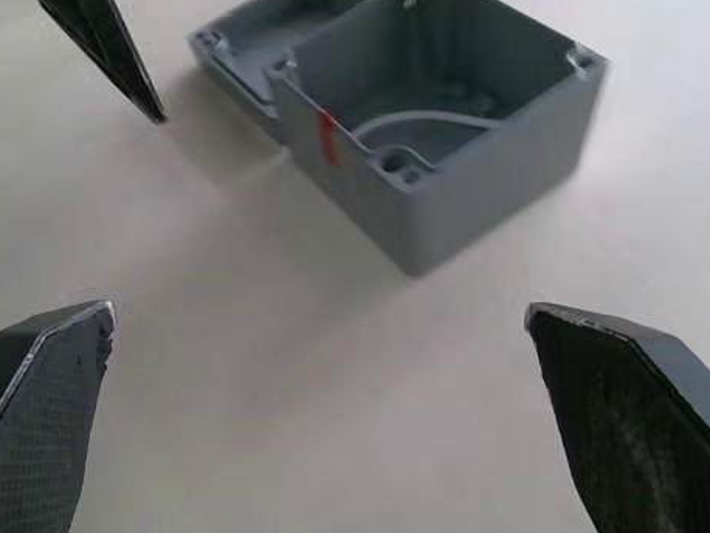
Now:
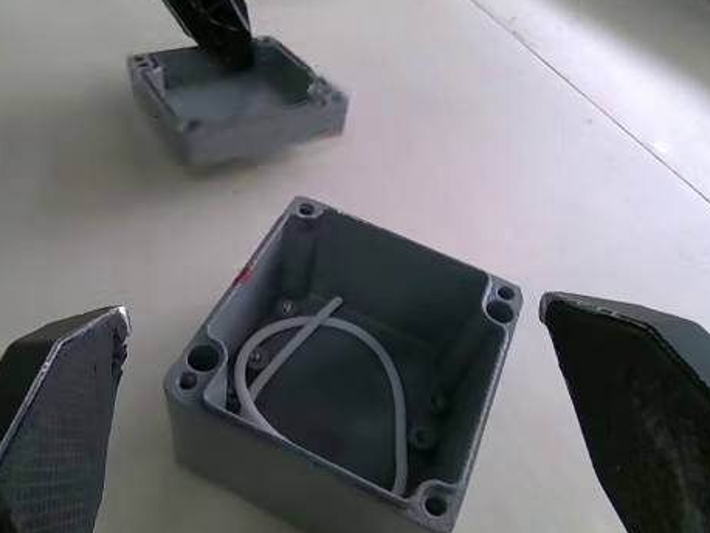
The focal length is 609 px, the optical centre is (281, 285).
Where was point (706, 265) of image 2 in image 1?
out of view
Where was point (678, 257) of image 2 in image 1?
out of view
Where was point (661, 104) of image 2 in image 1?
out of view
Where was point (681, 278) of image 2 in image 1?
out of view
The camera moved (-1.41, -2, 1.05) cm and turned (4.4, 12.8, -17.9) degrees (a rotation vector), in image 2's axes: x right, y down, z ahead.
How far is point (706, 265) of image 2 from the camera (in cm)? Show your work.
Same point in image 1: out of view, so can't triangulate
Estimated depth ~ 23.5 cm
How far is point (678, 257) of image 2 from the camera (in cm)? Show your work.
Same point in image 1: out of view, so can't triangulate
Estimated depth ~ 23.7 cm
